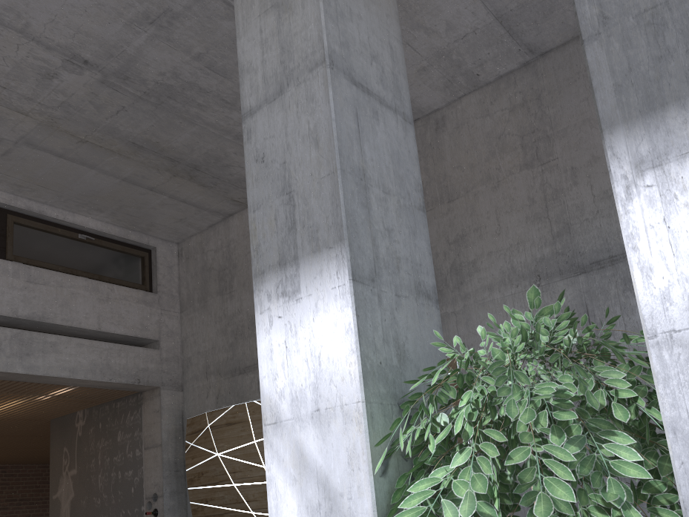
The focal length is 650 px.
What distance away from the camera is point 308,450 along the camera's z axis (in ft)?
6.04

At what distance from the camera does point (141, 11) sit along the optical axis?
4738 mm

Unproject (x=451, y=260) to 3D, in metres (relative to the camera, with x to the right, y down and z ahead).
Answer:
(0.93, 0.02, 5.70)

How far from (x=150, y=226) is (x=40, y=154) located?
1.79 meters

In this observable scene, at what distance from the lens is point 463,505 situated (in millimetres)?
1350

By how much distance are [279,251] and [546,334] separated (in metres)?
0.88

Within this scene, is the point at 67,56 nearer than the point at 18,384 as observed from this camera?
Yes

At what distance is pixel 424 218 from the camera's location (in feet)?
7.77

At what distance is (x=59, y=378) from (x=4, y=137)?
2371mm

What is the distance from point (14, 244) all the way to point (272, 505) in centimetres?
587

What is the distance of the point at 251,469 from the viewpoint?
6247mm

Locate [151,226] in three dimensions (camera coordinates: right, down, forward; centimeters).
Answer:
(-228, -37, 780)

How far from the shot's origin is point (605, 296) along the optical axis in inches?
189

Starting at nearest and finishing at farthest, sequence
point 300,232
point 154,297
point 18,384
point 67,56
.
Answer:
point 300,232 → point 67,56 → point 18,384 → point 154,297

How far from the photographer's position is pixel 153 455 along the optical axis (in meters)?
7.20

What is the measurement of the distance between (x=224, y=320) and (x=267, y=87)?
5382 mm

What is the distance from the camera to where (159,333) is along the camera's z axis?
764cm

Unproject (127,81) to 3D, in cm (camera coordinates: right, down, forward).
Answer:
(-173, -139, 539)

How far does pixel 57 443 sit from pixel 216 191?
14.2ft

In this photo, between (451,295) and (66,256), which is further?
(66,256)

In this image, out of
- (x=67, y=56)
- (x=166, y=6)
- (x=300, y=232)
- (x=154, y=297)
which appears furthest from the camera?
(x=154, y=297)

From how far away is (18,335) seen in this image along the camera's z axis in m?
6.31

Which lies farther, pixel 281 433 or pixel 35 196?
pixel 35 196
